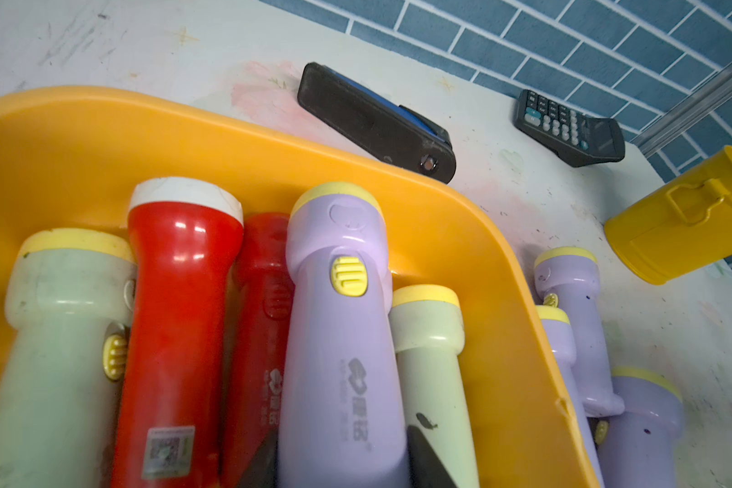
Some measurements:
The distance separating the lilac flashlight seen at (337, 334) from the fingertips is 2.9 cm.
